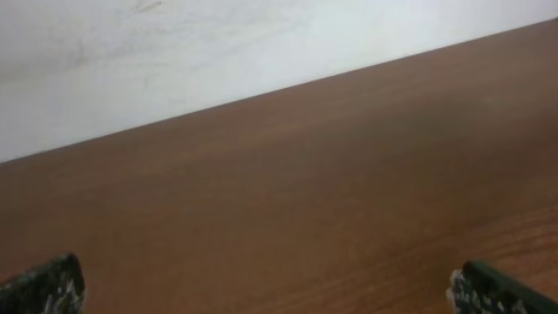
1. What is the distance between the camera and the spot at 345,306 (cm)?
28.5
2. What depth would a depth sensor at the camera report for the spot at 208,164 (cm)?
48.6
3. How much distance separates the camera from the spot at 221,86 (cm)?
61.7
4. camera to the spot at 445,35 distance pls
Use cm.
64.7
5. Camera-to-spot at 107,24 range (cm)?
54.1
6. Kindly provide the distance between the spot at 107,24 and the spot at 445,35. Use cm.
53.4
